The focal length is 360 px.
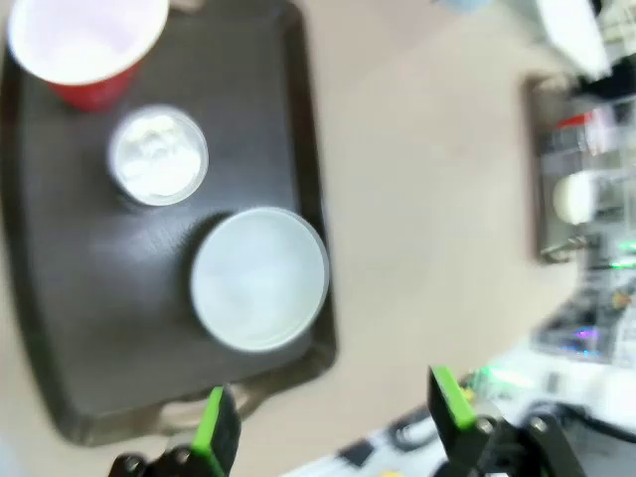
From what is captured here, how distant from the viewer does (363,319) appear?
0.396 meters

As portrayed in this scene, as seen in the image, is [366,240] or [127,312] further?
[366,240]

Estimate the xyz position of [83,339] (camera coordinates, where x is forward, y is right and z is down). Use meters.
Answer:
(0.247, -0.184, 0.076)

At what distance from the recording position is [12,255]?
0.684 ft

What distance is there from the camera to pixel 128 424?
0.885 feet

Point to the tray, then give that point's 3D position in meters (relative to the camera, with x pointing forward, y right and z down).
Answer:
(60,299), at (0.234, -0.196, 0.042)

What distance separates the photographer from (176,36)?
26.4 centimetres

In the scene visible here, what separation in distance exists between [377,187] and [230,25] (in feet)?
0.746

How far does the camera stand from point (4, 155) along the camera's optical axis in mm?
197

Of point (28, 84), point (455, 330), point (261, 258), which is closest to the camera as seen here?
point (28, 84)

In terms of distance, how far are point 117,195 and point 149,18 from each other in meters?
0.145

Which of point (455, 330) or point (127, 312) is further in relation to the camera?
point (455, 330)

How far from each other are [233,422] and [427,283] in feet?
1.251

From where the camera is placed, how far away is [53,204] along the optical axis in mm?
228

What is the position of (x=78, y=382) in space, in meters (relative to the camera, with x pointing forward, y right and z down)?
(0.245, -0.196, 0.115)

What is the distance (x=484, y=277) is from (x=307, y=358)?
336 millimetres

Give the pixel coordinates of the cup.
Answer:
[84, 45]

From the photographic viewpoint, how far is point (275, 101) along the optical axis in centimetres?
32.0

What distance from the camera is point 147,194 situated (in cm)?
26.5
